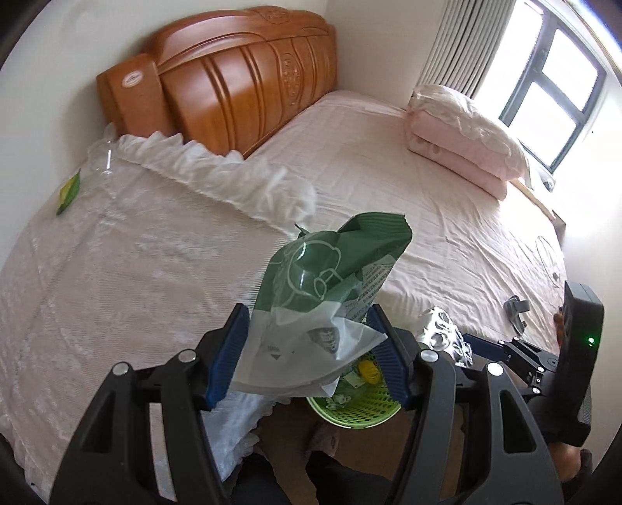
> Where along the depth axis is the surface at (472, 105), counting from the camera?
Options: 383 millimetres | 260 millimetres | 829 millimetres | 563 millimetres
829 millimetres
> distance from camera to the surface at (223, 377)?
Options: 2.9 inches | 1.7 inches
2.9 inches
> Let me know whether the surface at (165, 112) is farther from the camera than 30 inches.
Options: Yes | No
No
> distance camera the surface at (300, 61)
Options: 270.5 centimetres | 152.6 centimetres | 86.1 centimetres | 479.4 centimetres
86.1 centimetres
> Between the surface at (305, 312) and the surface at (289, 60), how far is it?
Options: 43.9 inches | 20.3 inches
43.9 inches
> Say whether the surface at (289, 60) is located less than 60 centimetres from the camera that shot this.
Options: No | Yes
No
